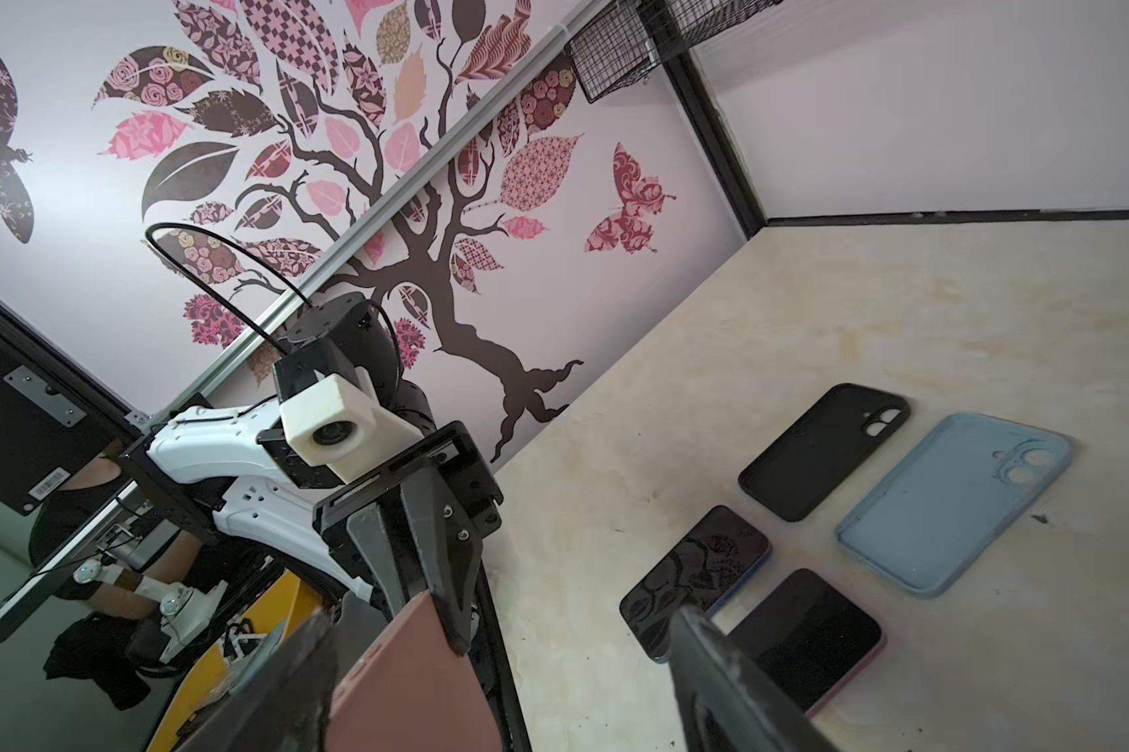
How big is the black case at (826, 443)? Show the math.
Physical size ≈ 15.3 cm
Edge pixels: (763, 504), (881, 391)
Apparent size = √((881 − 763)² + (504 − 391)²) = 163 px
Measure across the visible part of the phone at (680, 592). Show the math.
Physical size ≈ 14.5 cm
Edge pixels: (636, 637), (749, 523)
Apparent size = √((749 − 636)² + (637 − 523)²) = 161 px
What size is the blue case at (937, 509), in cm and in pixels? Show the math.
Physical size ≈ 15.4 cm
Edge pixels: (877, 571), (1022, 425)
Apparent size = √((1022 − 877)² + (571 − 425)²) = 206 px
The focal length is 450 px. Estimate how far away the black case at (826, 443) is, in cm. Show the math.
Depth = focal length × physical size ÷ apparent size = 450 × 15.3 ÷ 163 = 42.2 cm
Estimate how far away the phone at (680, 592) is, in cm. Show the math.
Depth = focal length × physical size ÷ apparent size = 450 × 14.5 ÷ 161 = 40.5 cm
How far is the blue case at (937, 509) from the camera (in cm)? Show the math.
Depth = focal length × physical size ÷ apparent size = 450 × 15.4 ÷ 206 = 33.6 cm
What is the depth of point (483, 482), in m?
0.272
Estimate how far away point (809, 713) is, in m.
0.304
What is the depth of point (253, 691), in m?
0.071
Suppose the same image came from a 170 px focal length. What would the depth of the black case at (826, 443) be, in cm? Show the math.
Depth = focal length × physical size ÷ apparent size = 170 × 15.3 ÷ 163 = 16.0 cm
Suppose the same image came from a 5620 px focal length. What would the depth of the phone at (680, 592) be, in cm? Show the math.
Depth = focal length × physical size ÷ apparent size = 5620 × 14.5 ÷ 161 = 506.1 cm
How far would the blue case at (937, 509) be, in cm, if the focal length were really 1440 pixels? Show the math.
Depth = focal length × physical size ÷ apparent size = 1440 × 15.4 ÷ 206 = 107.7 cm
